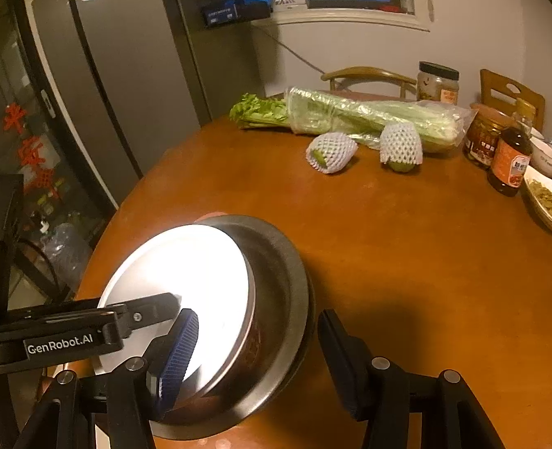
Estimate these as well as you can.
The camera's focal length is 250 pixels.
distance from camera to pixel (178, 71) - 27.8 in
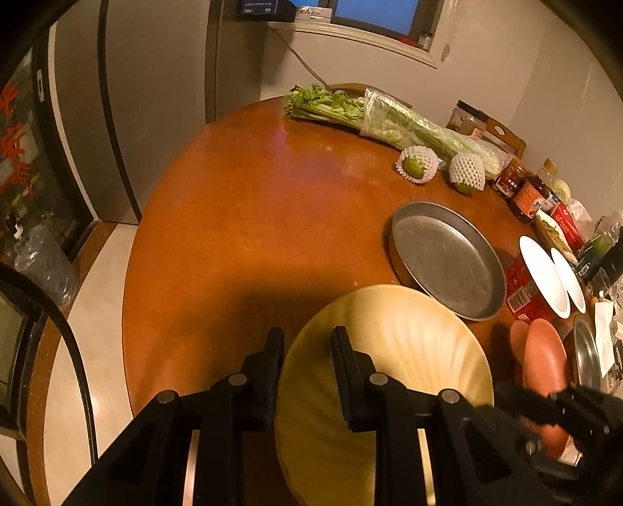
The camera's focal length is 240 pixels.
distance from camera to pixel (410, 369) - 5.2 in
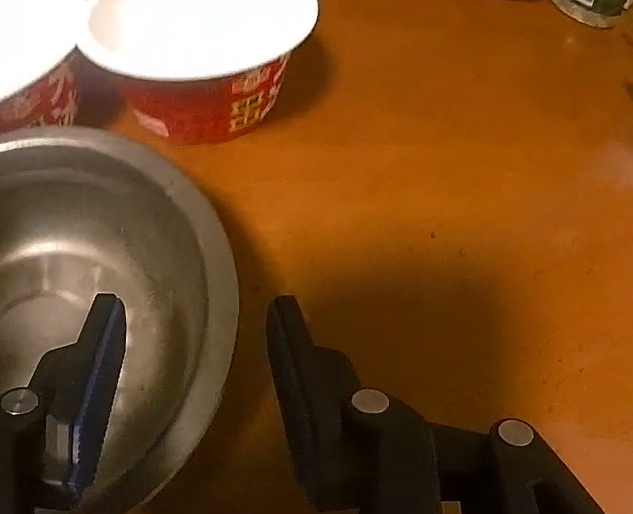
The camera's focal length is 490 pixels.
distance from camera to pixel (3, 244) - 6.3 in
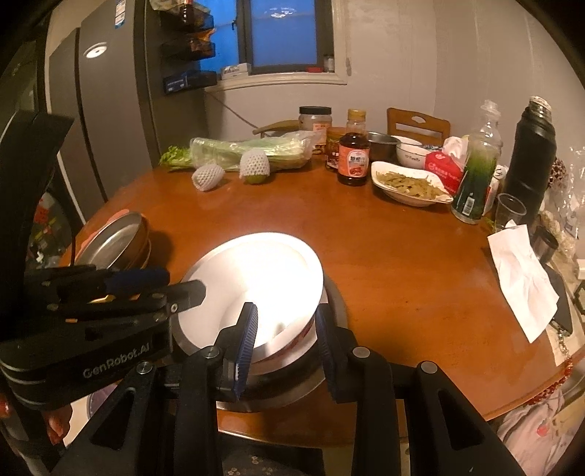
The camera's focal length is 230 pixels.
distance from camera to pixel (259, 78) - 43.4 in
